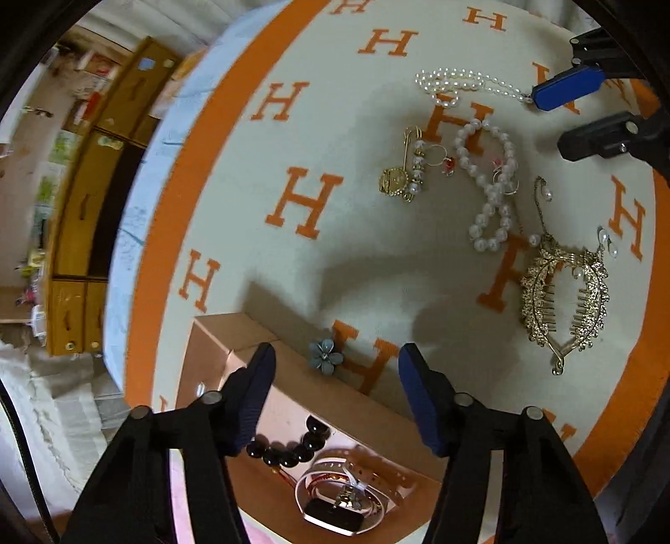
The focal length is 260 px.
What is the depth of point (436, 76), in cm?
13.5
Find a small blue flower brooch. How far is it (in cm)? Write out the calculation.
Location: (324, 359)
Edge pixels: (326, 338), (326, 375)
Apparent size = 375 - 338 = 37 px
Real size: about 2.2 cm
Distance from the camera = focal length * real size / apparent size = 260 * 2.2 / 37 = 15.5 cm
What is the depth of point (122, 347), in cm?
26.7
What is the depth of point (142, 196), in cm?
25.7
